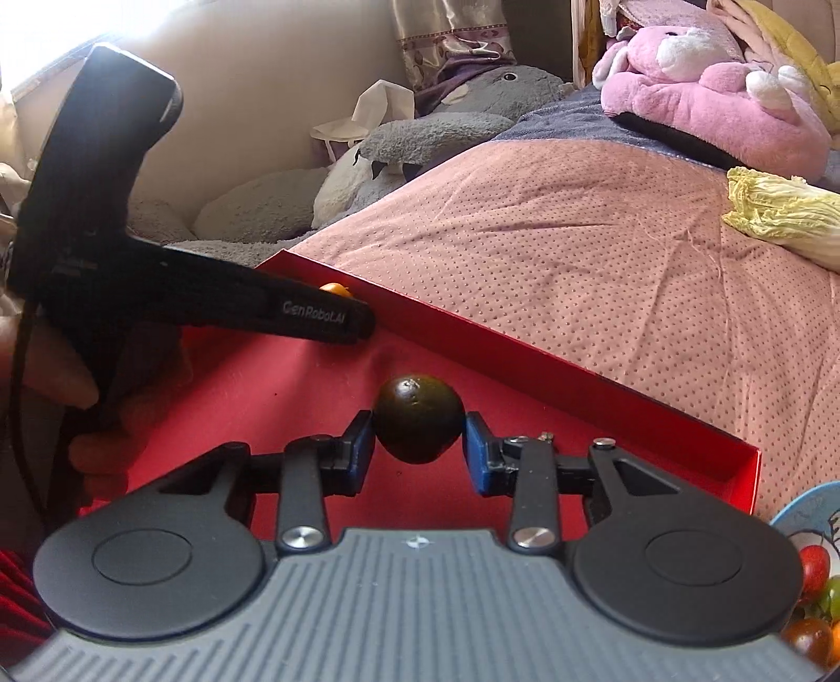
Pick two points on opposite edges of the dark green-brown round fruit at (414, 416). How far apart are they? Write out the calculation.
Real size ≈ 3.0 cm
Opposite edges: (384, 447), (447, 384)
Size in the image = √((447 - 384)² + (447 - 384)²) = 89 px
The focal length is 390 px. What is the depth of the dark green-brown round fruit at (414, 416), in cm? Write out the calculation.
Distance from the camera = focal length × real size / size in the image = 390 × 3.0 / 89 = 13.1 cm
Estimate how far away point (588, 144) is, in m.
0.41
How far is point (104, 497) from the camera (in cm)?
11.0
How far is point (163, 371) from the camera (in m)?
0.13
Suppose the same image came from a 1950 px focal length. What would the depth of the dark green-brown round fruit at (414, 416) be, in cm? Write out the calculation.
Distance from the camera = focal length × real size / size in the image = 1950 × 3.0 / 89 = 65.7 cm
